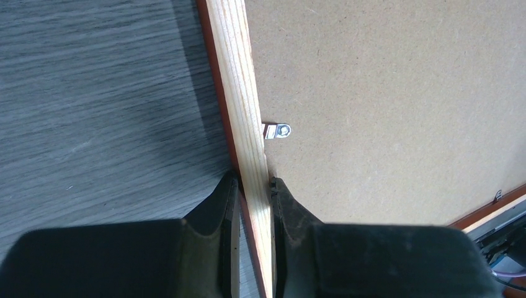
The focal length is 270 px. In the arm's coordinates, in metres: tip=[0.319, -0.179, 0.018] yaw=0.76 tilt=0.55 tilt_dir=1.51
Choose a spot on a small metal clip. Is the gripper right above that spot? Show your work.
Small metal clip: at (276, 130)
Spot straight below the gripper: (257, 182)
Offset right in the image ≈ 0.013 m
Offset up in the image ≈ 0.028 m
Image right, in the arm's axes = (cos(yaw), sin(yaw)) = (cos(0.76), sin(0.76)) = (0.725, 0.689)
Image up, in the arm's axes = (-sin(yaw), cos(yaw)) = (-0.689, 0.725)
Move = offset right · image right + offset up · image up = 0.013 · (0.725, 0.689) + 0.028 · (-0.689, 0.725) = (-0.010, 0.029) m
Goal = tip + move = (0.319, -0.179) + (-0.010, 0.029) = (0.309, -0.150) m
Length of the move = √((-0.010)² + 0.029²) = 0.031 m
Lined up (within 0.02 m)? 0.031 ≥ 0.02, so no
